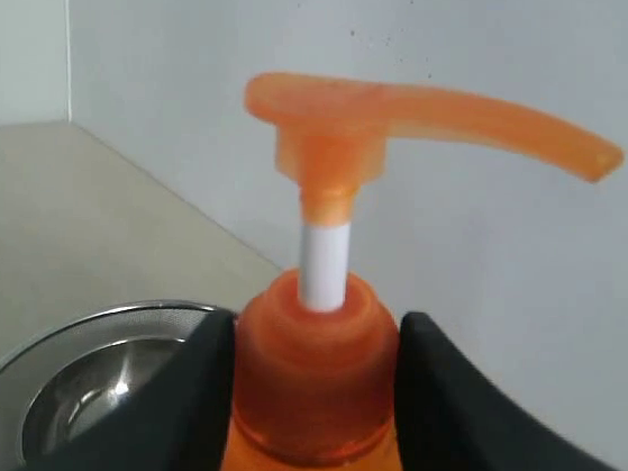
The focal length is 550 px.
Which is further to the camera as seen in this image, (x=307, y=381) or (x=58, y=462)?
(x=307, y=381)

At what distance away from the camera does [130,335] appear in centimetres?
40.3

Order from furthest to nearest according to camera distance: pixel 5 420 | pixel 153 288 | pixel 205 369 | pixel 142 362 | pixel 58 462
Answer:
pixel 153 288, pixel 142 362, pixel 5 420, pixel 205 369, pixel 58 462

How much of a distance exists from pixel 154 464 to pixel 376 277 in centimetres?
48.5

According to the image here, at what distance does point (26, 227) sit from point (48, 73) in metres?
0.345

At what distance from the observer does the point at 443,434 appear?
3.38 inches

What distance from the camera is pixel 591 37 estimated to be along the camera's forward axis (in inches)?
13.83

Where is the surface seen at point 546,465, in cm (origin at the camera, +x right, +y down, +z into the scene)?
(2.8, 2.7, 6.8)

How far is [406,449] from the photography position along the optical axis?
0.356 ft

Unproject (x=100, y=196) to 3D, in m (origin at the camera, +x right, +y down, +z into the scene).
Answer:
(-0.283, -0.053, 0.740)

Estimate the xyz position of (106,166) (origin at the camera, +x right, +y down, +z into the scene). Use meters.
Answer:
(-0.308, -0.102, 0.826)

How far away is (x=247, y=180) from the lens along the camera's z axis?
0.637 meters

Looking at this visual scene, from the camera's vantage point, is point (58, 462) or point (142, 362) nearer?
point (58, 462)

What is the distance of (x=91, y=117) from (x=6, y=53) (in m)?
0.145

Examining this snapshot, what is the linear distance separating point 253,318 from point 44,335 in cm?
32.7

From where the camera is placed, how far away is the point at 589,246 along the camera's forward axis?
15.49 inches

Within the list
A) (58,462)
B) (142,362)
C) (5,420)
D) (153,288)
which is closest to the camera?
(58,462)

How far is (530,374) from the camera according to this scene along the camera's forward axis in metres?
0.460

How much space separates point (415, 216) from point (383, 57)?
0.140m

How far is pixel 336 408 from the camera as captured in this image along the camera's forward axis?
4.08 inches

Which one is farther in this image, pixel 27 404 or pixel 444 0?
pixel 444 0

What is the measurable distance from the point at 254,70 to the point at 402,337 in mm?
516

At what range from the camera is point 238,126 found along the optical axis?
622 millimetres
